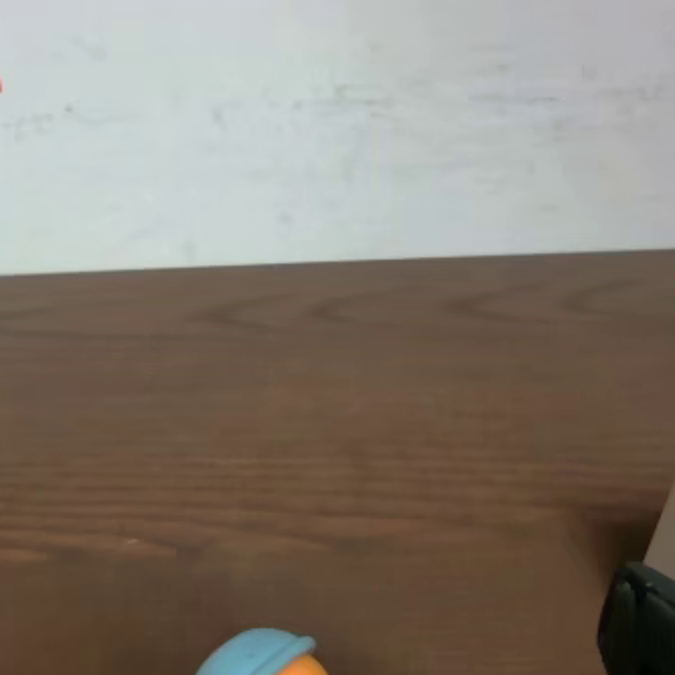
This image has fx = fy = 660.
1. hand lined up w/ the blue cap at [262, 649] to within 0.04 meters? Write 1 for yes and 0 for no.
0
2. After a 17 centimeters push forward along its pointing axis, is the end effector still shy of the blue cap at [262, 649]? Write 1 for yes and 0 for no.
0
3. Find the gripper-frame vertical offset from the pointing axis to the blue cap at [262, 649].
down: 0.107 meters
